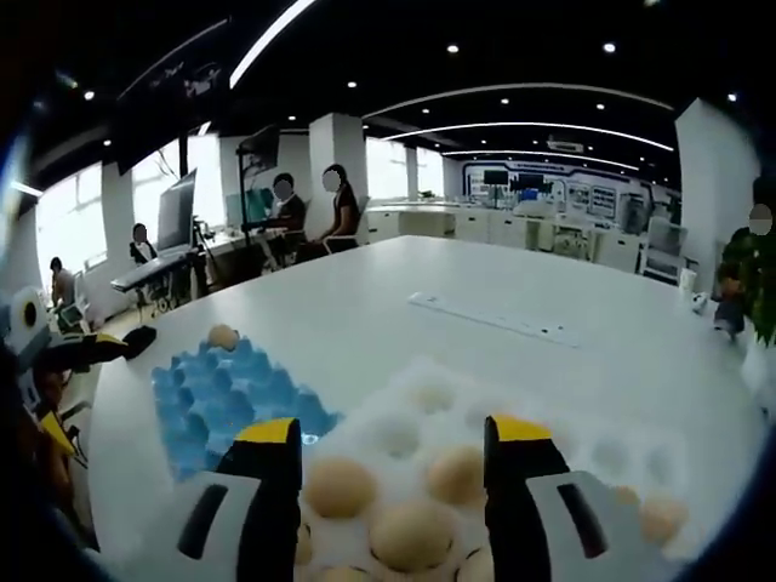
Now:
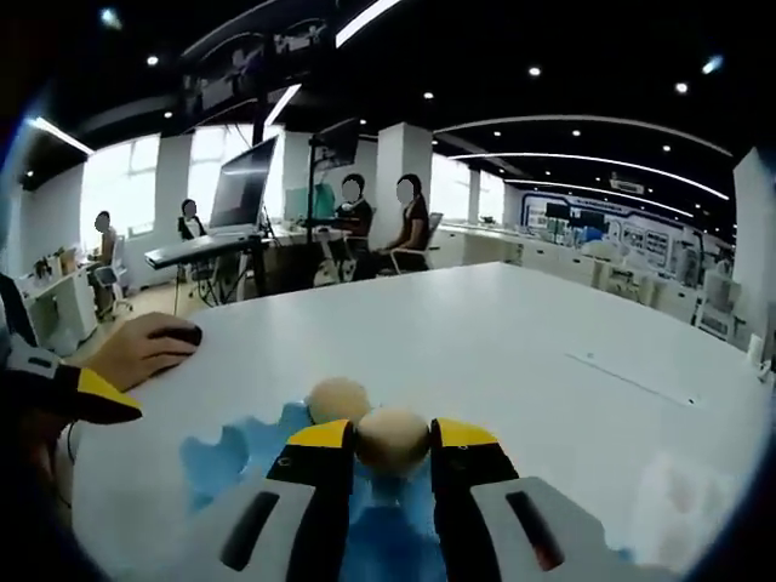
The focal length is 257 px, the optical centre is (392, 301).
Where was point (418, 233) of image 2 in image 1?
[347, 219]
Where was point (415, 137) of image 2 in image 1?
[344, 126]
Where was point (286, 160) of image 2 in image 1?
[223, 166]
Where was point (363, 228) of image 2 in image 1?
[297, 222]
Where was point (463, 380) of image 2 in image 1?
[313, 325]
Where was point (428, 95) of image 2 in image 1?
[351, 84]
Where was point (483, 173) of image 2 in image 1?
[419, 150]
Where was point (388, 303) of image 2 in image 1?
[287, 285]
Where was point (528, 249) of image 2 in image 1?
[459, 218]
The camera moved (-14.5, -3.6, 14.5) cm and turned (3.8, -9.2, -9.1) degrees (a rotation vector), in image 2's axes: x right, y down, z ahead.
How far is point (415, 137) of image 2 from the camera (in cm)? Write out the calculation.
Same point in image 1: (344, 126)
Lens distortion: too large to triangulate
Estimated depth ≈ 394.8 cm
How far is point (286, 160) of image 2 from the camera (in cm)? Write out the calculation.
Same point in image 1: (223, 166)
Lens distortion: too large to triangulate
Estimated depth ≈ 384.6 cm
